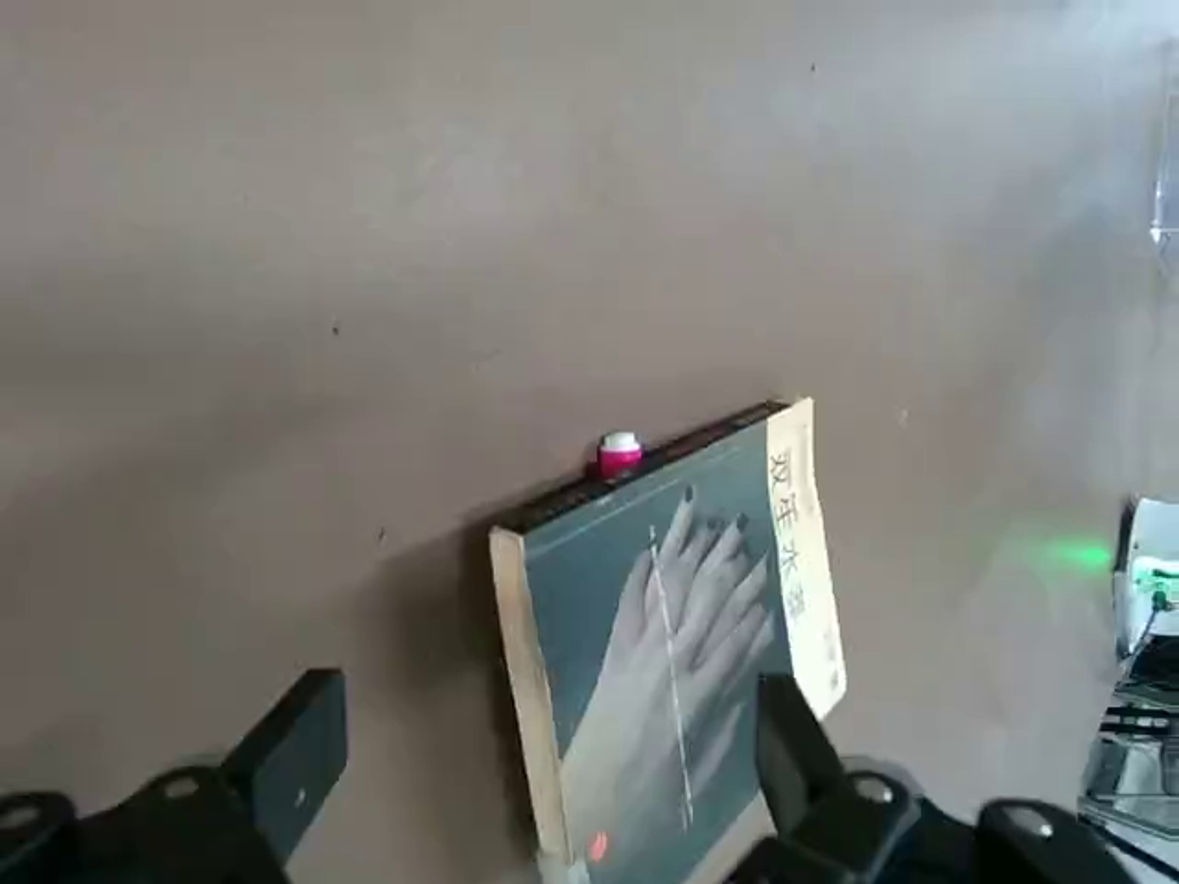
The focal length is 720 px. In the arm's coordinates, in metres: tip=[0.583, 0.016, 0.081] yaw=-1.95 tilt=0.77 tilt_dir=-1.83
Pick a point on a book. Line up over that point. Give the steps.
Book: at (660, 584)
Spot straight below the gripper: (380, 611)
Offset right in the image ≈ 0.096 m
Offset up in the image ≈ -0.003 m
Image right, in the arm's axes = (cos(yaw), sin(yaw)) = (cos(-1.95), sin(-1.95)) = (-0.370, -0.929)
Image up, in the arm's axes = (-sin(yaw), cos(yaw)) = (0.929, -0.370)
Move = offset right · image right + offset up · image up = 0.096 · (-0.370, -0.929) + (-0.003) · (0.929, -0.370) = (-0.038, -0.088) m
Goal = tip + move = (0.583, 0.016) + (-0.038, -0.088) = (0.545, -0.072) m
Length of the move = √((-0.038)² + (-0.088)²) = 0.096 m
Lined up before moving (within 0.02 m)? 0.096 ≥ 0.02, so no
